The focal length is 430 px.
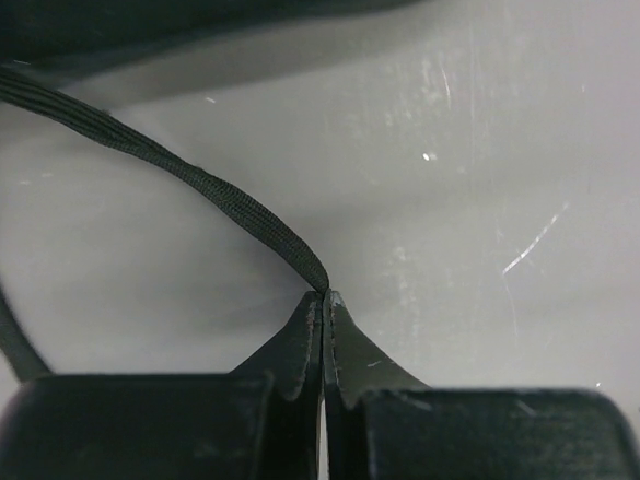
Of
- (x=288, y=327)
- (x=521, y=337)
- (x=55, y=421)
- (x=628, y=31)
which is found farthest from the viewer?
(x=521, y=337)

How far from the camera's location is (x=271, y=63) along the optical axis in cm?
13.2

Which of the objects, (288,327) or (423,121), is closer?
(288,327)

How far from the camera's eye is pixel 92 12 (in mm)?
114

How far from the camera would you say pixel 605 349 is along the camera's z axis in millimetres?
166

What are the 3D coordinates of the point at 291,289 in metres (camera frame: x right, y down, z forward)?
(-0.010, 0.018, 0.156)

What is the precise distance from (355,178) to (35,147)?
10.5cm

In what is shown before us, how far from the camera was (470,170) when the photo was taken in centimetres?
14.3

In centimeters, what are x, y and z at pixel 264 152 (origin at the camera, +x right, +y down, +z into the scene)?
(-1.8, -2.9, 14.0)

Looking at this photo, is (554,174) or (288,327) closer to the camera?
(288,327)

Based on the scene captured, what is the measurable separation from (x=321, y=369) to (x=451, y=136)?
3.61 inches

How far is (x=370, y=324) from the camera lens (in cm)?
16.1

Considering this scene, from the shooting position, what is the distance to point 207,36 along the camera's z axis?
0.423 ft

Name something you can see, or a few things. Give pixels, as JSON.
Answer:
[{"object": "thin black lace", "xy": [216, 187]}]

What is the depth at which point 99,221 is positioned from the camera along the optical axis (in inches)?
5.77

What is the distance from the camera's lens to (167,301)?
0.513 ft

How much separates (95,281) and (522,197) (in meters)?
0.154

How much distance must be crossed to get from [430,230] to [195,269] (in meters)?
0.084
